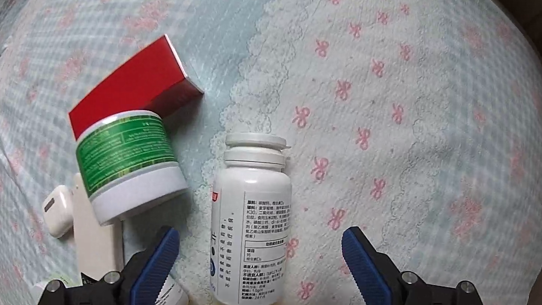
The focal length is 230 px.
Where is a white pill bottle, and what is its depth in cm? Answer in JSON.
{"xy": [251, 192], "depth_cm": 12.6}
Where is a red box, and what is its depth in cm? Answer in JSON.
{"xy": [153, 81], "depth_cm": 13.1}
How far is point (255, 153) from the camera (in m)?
0.13
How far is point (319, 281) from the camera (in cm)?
15.8
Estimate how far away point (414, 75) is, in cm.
15.3
